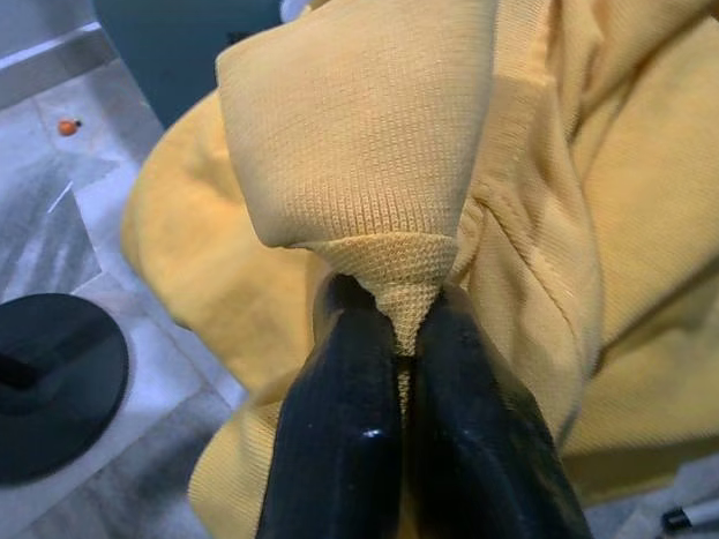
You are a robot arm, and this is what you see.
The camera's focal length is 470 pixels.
Report the depth value at the point at (x=461, y=402). Use millimetres. A rough figure will do. Answer in JSON.
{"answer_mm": 61}
Compared with the point at (x=135, y=450), is the point at (x=364, y=314) farther from the camera? Answer in JSON.
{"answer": false}
Work out how far the point at (x=416, y=510) is from the camera's viewpoint. Use millimetres. A rough figure will do. Answer in JSON.
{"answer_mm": 67}
Can you tell if the point at (x=683, y=399) is more than 60 millimetres away from the camera? Answer in JSON.
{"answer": true}
If you stretched a string from the point at (x=364, y=314) straight to the point at (x=683, y=399), how long would it be? Use millimetres. A rough figure will do. Answer in JSON.
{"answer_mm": 114}
Along the viewing direction, how far away is the point at (x=524, y=264)? Use millimetres. A rough figure will do. Answer in JSON.
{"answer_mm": 111}
